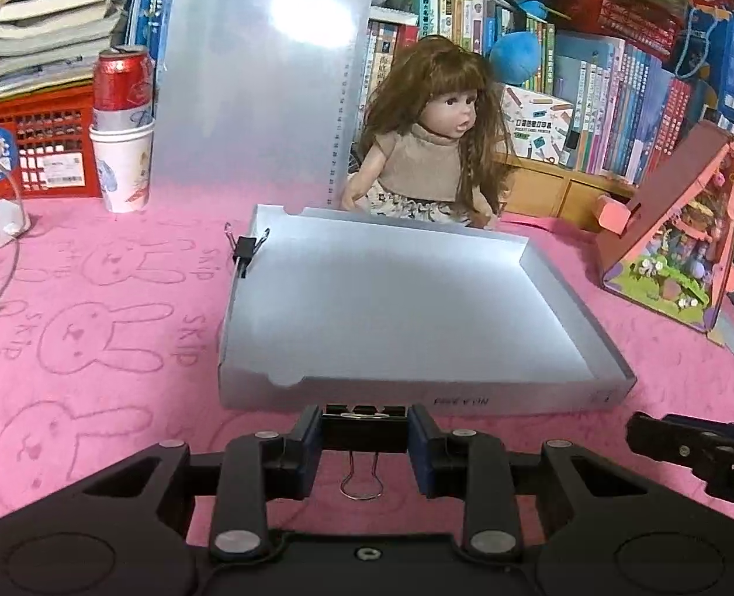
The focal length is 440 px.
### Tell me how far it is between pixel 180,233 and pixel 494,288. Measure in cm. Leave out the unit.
32.3

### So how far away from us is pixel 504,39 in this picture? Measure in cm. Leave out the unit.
49.3

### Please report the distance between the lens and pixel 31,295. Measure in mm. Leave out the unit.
294

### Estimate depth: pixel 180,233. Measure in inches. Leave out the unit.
16.4

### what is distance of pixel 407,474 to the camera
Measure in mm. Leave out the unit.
237

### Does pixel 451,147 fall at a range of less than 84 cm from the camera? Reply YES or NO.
YES.

